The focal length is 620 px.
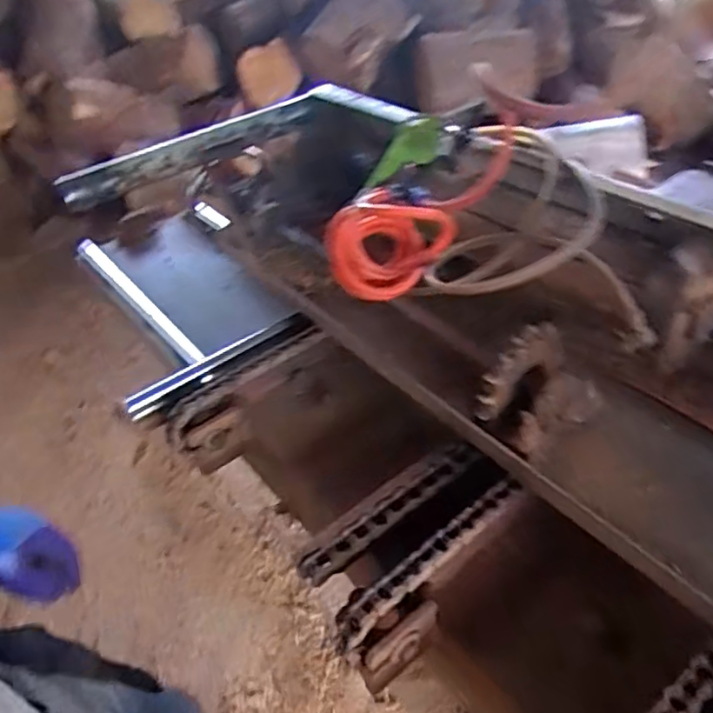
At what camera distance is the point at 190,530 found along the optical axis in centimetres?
170.7

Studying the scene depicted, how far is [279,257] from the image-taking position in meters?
1.040

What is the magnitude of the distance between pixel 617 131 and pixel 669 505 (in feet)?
7.920

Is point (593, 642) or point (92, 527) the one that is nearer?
point (593, 642)

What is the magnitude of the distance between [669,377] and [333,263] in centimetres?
41.6

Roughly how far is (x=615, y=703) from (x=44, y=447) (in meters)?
2.054

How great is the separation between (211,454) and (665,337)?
0.579 metres

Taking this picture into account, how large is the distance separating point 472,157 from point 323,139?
38.2 centimetres

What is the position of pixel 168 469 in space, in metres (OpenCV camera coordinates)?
(-0.580, 0.350, 1.896)

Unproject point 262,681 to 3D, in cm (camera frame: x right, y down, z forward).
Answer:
(-20.9, 71.9, 136.3)

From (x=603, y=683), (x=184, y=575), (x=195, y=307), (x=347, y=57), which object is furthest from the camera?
(x=347, y=57)

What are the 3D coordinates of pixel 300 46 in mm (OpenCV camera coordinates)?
(-242, -1337, 2656)

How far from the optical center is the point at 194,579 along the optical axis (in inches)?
63.62

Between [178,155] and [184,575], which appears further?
[184,575]

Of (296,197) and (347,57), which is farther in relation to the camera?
(347,57)

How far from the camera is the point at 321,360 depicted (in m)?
0.918

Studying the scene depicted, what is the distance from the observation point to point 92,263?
147.2 cm

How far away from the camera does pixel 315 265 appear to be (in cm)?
97.8

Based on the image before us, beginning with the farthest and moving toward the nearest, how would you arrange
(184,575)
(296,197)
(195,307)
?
(184,575) → (195,307) → (296,197)

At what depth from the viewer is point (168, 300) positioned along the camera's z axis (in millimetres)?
1487

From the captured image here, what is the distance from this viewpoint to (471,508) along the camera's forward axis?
0.653m

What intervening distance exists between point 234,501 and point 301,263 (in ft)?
3.020

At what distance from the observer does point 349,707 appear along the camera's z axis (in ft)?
4.227
